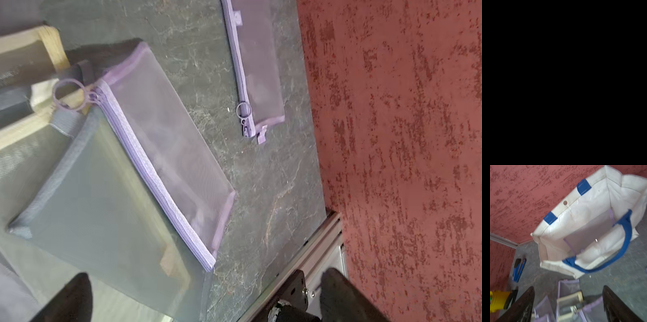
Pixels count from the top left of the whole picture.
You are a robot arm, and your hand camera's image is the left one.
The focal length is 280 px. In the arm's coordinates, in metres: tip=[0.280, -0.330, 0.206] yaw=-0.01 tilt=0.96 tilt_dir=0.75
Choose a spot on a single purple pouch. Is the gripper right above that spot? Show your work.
Single purple pouch: at (256, 59)
Spot straight below the gripper: (42, 217)
Gap right in the picture ~ 0.296 m
Gap up in the picture ~ 0.194 m
Picture right, in the arm's axes = (cos(yaw), sin(yaw)) = (cos(-0.01), sin(-0.01)) = (1.000, -0.010)
Picture up, in the arm's axes = (-sin(yaw), cos(yaw)) = (0.010, 1.000)
Move = gap right * picture right + gap up * picture up = 0.296 * (1.000, -0.010) + 0.194 * (0.010, 1.000) = (0.298, 0.191) m
Target = tip + move = (0.280, -0.330) + (0.298, 0.191) = (0.578, -0.139) m
Distance to move = sqrt(0.298**2 + 0.191**2) = 0.354 m
Lined up (within 0.02 m)? 0.354 >= 0.02, so no
